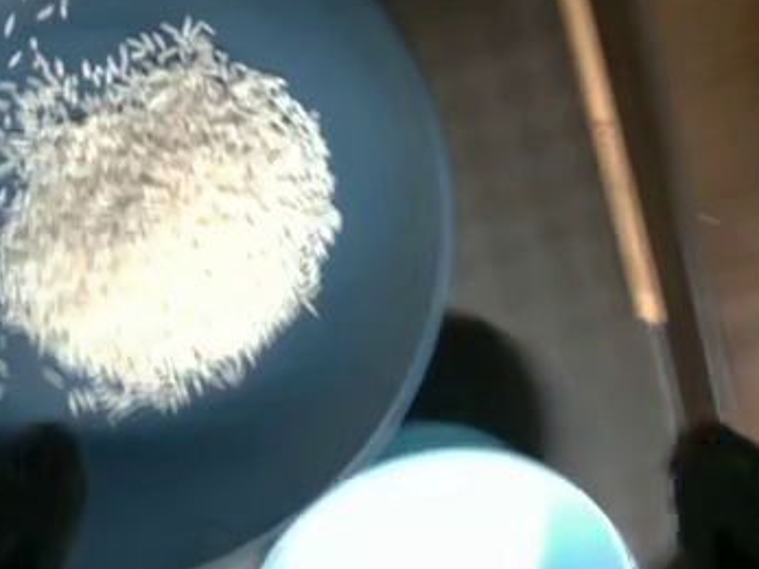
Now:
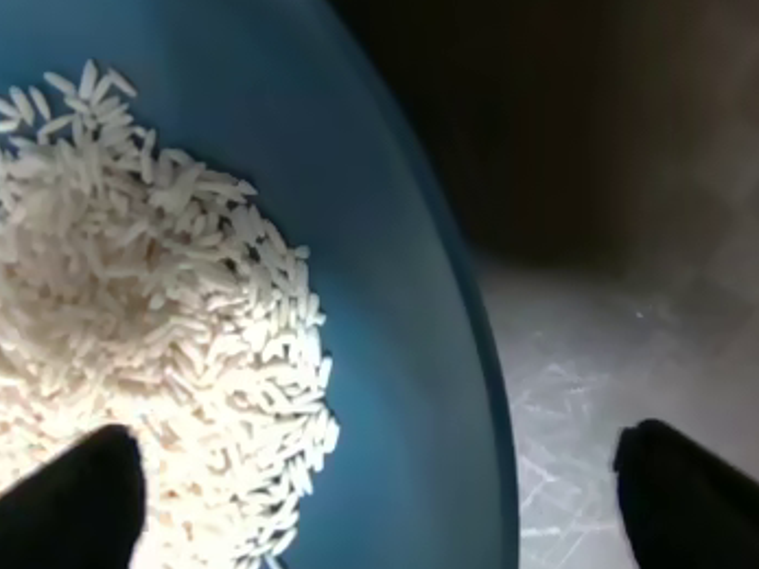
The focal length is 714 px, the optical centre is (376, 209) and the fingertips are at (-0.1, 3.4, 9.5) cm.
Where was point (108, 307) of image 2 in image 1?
[215, 146]
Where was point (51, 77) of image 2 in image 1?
[165, 25]
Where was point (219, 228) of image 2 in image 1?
[267, 105]
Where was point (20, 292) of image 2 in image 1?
[160, 144]
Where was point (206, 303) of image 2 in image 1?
[264, 144]
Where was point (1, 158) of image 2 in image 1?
[135, 73]
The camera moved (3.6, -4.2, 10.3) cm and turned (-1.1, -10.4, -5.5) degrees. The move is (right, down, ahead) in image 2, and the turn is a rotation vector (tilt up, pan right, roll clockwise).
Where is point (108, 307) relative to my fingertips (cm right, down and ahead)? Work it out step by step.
Match in image 1: (215, 146)
Lens distortion: small
Corrected for the turn = (215, 146) rotated by (1.1, 10.4, 5.5) degrees = (354, 125)
Shift in x = 354 - 108 = 246 px
Pixels from centre = 354 - 376 = -22 px
Depth = (focal length * move right - pixels from centre * move ahead) / shift = (714 * 3.6 - (-22) * 10.3) / 246 = (2570.4 - (-226.6)) / 246 = 2797 / 246 = 11.4 cm
Right of the camera = (x - centre x) * depth / focal length = (108 - 376) * 11.4 / 714 = -4.3 cm
Down from the camera = (y - centre y) * depth / focal length = (307 - 209) * 11.4 / 714 = 1.6 cm
Offset = (right, down, depth) - fingertips = (-4.3, 1.6, 11.4) - (-0.1, 3.4, 9.5) = (-4.2, -1.8, 1.9) cm
Between the fingers? no
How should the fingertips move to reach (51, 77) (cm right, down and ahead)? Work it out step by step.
Match in image 1: (165, 25)
Lens distortion: small
Corrected for the turn = (165, 25) rotated by (1.1, 10.4, 5.5) degrees = (318, 4)
Shift in x = 318 - 51 = 267 px
Pixels from centre = 318 - 376 = -58 px
Depth = (focal length * move right - pixels from centre * move ahead) / shift = (714 * 3.6 - (-58) * 10.3) / 267 = (2570.4 - (-597.4)) / 267 = 3167.8 / 267 = 11.9 cm
Right of the camera = (x - centre x) * depth / focal length = (51 - 376) * 11.9 / 714 = -5.4 cm
Down from the camera = (y - centre y) * depth / focal length = (77 - 209) * 11.9 / 714 = -2.2 cm
Offset = (right, down, depth) - fingertips = (-5.4, -2.2, 11.9) - (-0.1, 3.4, 9.5) = (-5.3, -5.6, 2.4) cm
Between the fingers? no
